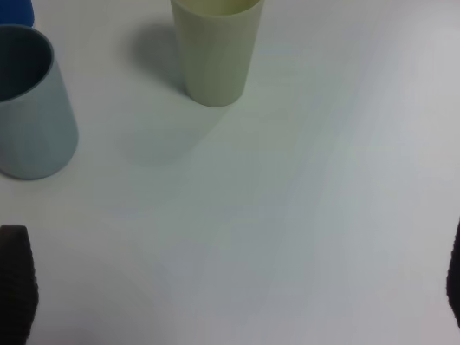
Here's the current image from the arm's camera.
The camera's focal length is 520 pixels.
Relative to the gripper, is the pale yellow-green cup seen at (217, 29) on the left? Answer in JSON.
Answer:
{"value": true}
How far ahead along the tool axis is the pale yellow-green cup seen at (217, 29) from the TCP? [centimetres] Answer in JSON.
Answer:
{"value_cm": 26.2}
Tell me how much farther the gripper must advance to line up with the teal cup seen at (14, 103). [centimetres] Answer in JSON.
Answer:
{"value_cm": 20.4}
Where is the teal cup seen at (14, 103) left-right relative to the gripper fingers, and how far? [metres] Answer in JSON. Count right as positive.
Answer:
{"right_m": -0.134}
